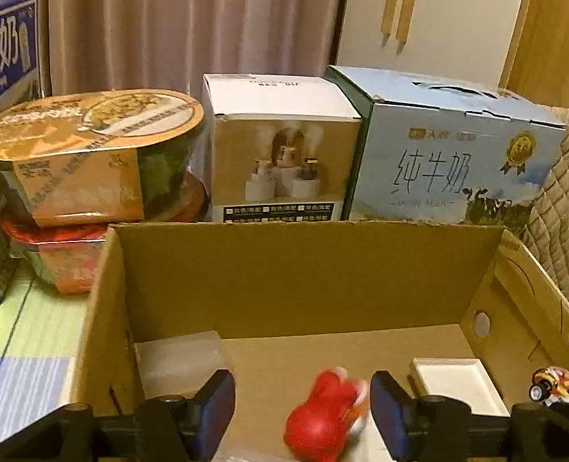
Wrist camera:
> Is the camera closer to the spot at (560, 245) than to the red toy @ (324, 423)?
No.
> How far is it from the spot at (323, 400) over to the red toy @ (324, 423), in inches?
0.7 in.
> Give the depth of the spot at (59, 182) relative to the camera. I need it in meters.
0.304 m.
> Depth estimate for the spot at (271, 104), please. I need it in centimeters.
37.0 cm.
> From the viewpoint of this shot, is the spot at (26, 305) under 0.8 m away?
Yes.
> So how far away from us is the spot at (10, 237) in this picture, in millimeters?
332 mm.
